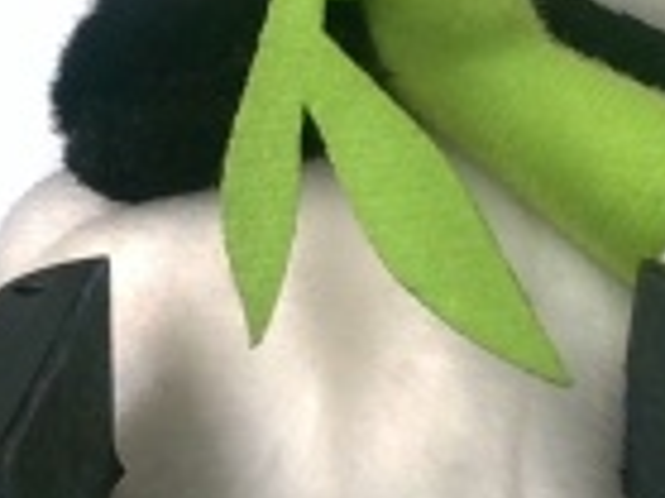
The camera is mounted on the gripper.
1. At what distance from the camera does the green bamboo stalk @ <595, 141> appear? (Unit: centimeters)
11.3 centimeters
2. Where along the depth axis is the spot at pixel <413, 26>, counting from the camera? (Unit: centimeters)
11.1 centimeters
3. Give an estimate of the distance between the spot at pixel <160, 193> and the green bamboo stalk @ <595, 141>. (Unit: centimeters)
4.7 centimeters
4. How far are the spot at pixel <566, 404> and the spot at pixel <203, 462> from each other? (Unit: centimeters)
4.0 centimeters
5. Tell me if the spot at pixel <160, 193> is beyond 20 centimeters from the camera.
no
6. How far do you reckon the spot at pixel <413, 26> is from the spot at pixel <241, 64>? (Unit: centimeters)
2.0 centimeters
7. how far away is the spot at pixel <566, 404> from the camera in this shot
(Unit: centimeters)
9.8 centimeters
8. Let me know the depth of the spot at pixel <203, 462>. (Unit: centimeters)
11.3 centimeters
